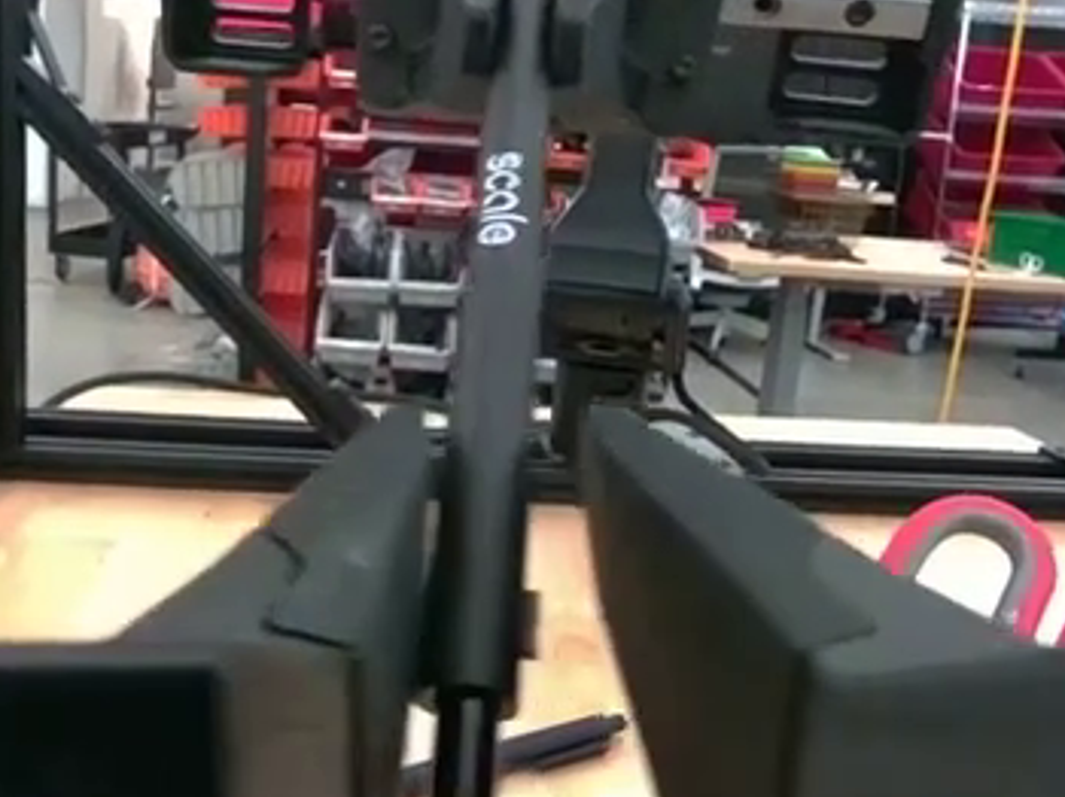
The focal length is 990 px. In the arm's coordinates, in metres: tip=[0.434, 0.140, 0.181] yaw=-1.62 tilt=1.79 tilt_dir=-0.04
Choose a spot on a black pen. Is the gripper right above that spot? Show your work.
Black pen: pixel (576, 740)
Spot straight below the gripper: (503, 440)
Gap right in the picture ≈ 0.056 m
Gap up in the picture ≈ 0.219 m (measured in the arm's xy plane; from this camera angle, the point appears below the landing spot)
Picture right, in the arm's axes = (cos(yaw), sin(yaw)) = (cos(-1.62), sin(-1.62)) = (-0.049, -0.999)
Picture up, in the arm's axes = (-sin(yaw), cos(yaw)) = (0.999, -0.049)
Move = gap right × picture right + gap up × picture up = 0.056 × (-0.049, -0.999) + 0.219 × (0.999, -0.049) = (0.216, -0.067) m
Target = tip + move = (0.434, 0.140) + (0.216, -0.067) = (0.650, 0.073) m
Distance to move = √(0.216² + (-0.067)²) = 0.226 m
Lined up (within 0.02 m)? 0.226 ≥ 0.02, so no
